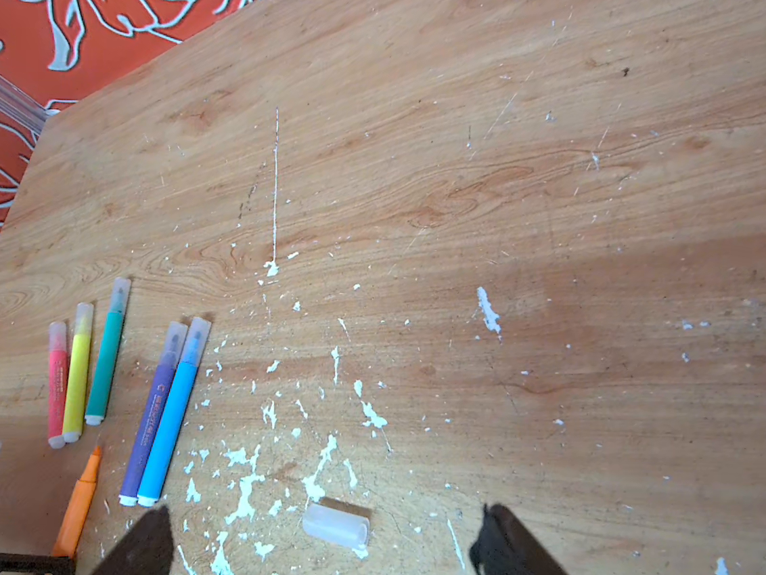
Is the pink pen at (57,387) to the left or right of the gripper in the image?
Left
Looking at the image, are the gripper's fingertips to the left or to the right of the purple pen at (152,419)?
Right
